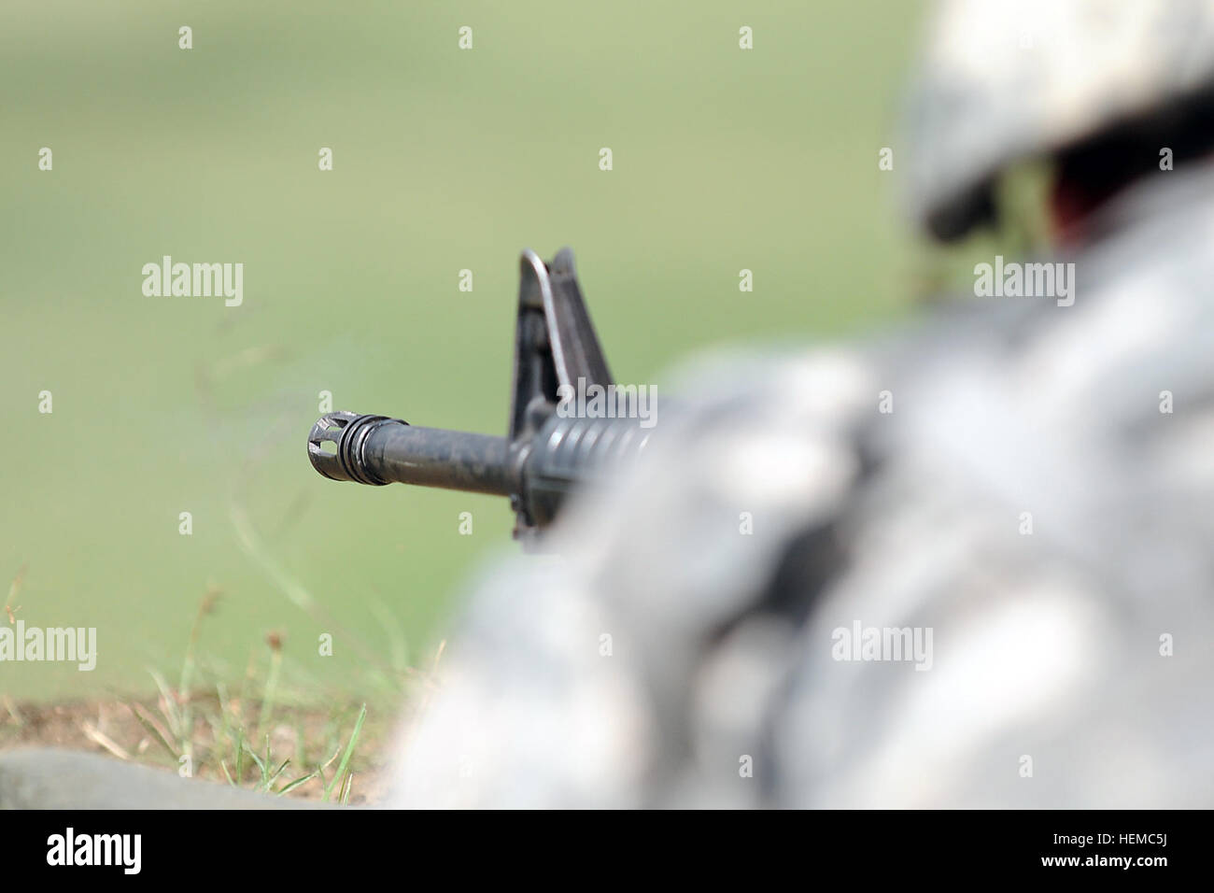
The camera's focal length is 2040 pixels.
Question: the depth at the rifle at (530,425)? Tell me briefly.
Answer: From where the picture was taken, the rifle at (530,425) is about 67.3 cm away.

